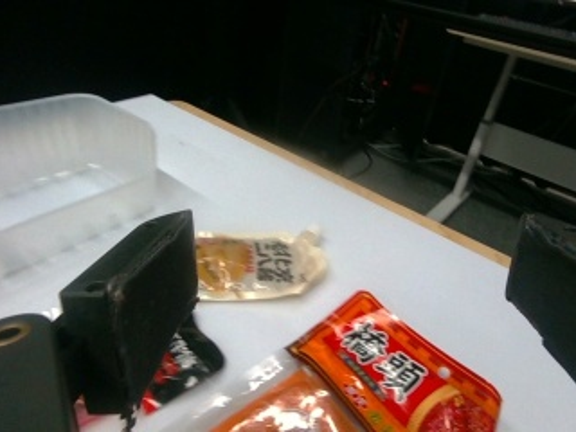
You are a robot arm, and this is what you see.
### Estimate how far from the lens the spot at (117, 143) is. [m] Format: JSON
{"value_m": 0.462}

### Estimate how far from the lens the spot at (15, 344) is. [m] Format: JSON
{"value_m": 0.059}

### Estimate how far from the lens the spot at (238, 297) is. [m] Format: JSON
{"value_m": 0.348}

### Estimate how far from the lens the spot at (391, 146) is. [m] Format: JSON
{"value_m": 2.129}

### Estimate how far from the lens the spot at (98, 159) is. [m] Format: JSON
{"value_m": 0.494}

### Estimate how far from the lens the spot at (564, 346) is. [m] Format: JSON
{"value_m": 0.073}

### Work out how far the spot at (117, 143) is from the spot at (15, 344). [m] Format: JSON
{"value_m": 0.444}

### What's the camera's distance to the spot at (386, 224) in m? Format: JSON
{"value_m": 0.468}

